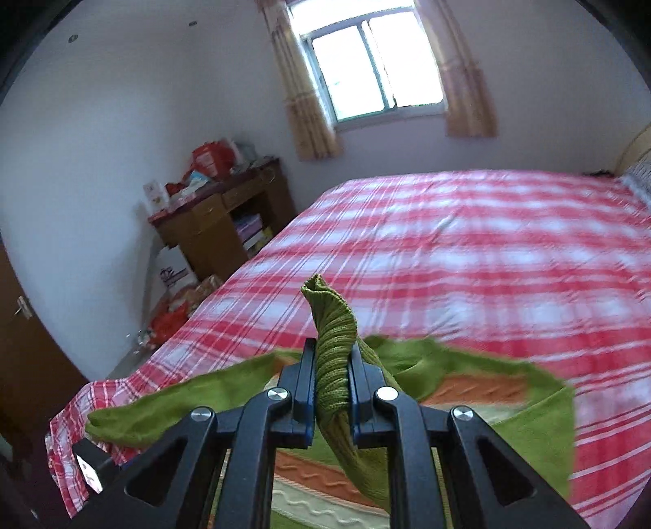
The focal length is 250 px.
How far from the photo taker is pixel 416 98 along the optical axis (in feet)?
4.828

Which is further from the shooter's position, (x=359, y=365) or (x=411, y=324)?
(x=411, y=324)

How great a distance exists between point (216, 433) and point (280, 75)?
2320 millimetres

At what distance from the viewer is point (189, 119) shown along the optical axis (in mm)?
1730

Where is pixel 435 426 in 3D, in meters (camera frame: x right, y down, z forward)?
(0.032, 0.044, 0.060)

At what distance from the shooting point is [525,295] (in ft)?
1.054

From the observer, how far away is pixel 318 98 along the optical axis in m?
1.600

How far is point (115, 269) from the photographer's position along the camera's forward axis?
1.329m

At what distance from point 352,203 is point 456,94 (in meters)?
1.310

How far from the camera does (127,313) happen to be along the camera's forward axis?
1.418m

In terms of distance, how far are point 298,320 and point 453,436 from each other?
40.1 centimetres

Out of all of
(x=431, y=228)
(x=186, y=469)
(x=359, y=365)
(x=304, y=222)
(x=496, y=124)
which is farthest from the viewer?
(x=496, y=124)

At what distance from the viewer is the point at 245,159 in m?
2.106

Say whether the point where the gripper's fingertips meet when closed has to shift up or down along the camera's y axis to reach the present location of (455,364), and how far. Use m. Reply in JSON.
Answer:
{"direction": "down", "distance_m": 0.068}

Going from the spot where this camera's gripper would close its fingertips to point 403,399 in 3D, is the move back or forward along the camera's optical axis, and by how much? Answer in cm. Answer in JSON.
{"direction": "back", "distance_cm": 6.0}

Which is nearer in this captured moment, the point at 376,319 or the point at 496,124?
the point at 376,319

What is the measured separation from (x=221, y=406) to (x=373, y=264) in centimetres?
40.3

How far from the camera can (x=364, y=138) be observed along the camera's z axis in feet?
5.805

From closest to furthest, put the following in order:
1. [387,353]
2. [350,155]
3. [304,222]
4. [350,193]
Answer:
[387,353] < [304,222] < [350,193] < [350,155]

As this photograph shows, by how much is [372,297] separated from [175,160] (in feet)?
7.117

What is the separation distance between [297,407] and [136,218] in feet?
6.808

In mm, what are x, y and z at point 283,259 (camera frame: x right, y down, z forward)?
(-118, -56, 668)

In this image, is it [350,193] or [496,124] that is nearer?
[350,193]

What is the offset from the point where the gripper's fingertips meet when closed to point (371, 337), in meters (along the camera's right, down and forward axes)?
(0.062, 0.044, 0.215)

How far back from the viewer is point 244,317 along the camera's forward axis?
492 mm

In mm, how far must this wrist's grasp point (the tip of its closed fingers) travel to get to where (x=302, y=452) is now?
199

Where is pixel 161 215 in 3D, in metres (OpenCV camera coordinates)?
(-1.174, -0.461, 1.441)
